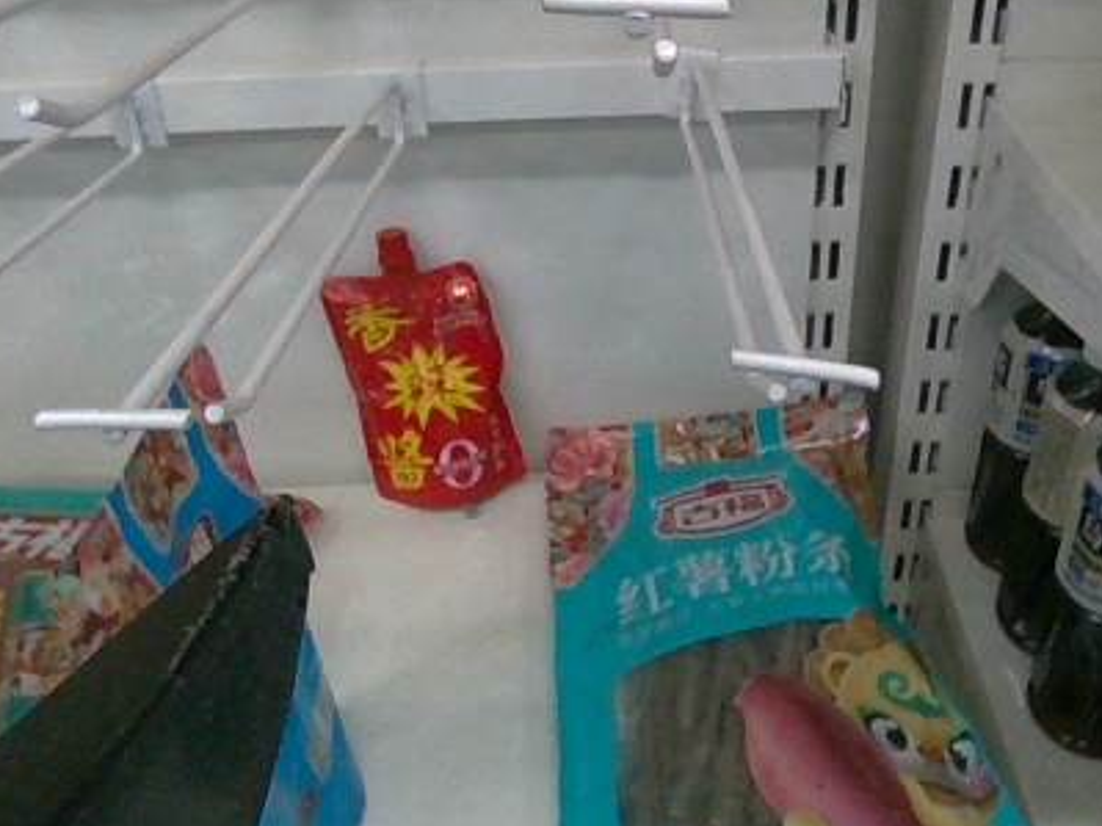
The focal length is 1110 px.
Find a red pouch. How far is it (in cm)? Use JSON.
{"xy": [421, 346], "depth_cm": 64.4}
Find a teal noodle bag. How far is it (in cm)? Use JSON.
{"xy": [788, 785], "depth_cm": 45.2}
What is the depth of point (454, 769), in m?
0.514
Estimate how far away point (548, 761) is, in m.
0.518
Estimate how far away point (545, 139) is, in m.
0.597
